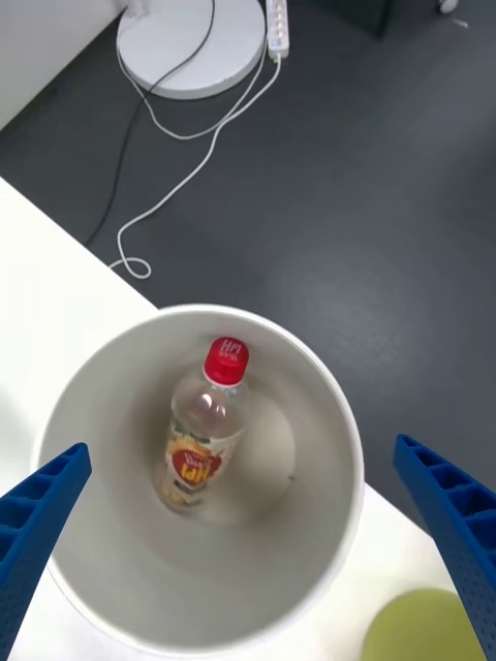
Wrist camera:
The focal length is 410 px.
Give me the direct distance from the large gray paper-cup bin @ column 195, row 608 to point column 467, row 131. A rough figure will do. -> 1.7 m
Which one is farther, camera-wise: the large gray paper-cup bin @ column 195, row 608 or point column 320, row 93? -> point column 320, row 93
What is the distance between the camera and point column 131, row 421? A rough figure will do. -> 0.4 m
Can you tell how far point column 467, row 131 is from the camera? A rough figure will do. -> 1.4 m
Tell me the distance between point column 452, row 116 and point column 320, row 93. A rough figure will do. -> 0.5 m
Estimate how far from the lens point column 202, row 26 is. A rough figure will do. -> 1.6 m
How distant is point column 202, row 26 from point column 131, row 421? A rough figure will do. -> 1.8 m
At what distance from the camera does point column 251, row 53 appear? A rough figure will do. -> 1.5 m
